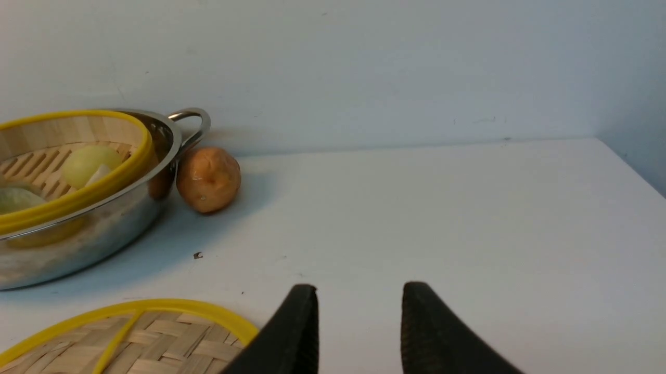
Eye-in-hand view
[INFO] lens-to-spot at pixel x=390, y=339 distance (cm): 33
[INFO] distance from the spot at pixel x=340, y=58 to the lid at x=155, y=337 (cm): 36
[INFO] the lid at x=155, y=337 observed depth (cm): 31
